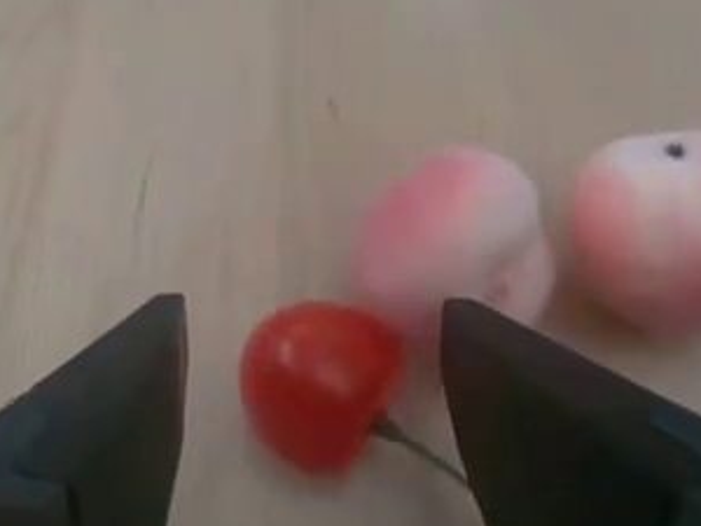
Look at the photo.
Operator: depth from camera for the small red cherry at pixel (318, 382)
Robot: approx. 11.5 centimetres
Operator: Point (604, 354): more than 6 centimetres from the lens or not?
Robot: yes
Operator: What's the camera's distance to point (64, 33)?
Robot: approx. 16.4 centimetres
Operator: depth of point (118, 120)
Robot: approx. 15.5 centimetres
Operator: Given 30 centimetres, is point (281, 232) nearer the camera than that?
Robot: yes
